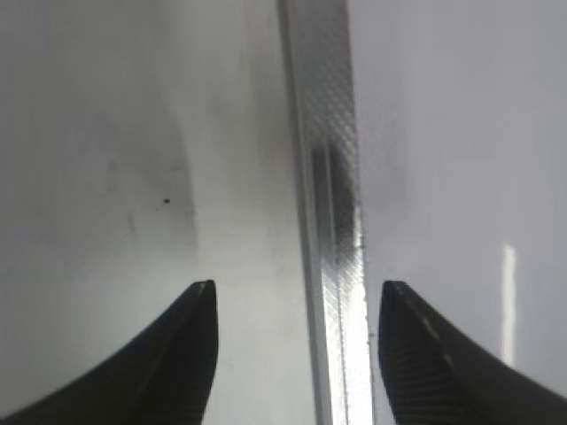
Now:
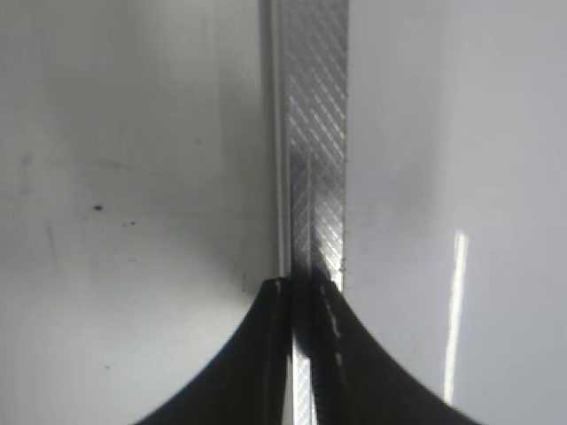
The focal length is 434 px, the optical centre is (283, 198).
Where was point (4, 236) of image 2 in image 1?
[95, 225]
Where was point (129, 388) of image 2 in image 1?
hidden
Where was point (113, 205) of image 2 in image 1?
[177, 200]
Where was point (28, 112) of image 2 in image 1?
[115, 128]
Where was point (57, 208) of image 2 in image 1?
[134, 202]
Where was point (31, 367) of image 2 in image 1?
[112, 334]
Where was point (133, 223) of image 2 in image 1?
[191, 214]
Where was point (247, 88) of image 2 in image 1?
[279, 103]
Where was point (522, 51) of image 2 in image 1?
[509, 63]
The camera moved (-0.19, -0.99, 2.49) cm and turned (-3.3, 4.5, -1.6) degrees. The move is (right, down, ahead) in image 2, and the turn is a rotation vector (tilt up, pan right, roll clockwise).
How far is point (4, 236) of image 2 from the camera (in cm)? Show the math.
In image 1: (95, 225)
Lens distortion: small
Without the rotation = (95, 225) rotated by (3.3, -4.5, 1.6) degrees = (53, 195)
Disparity in x = 53 - 4 = 49 px
Pixels from centre = 53 - 283 = -230 px
Depth = (focal length · move right - pixels from centre · move ahead) / disparity = (434 · (-0.19) - (-230) · 2.49) / 49 = (-82.46 - (-572.7)) / 49 = 490.24 / 49 = 10.0 cm
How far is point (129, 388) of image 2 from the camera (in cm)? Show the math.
In image 1: hidden, so can't triangulate
Depth by eye ≈ 12.2 cm
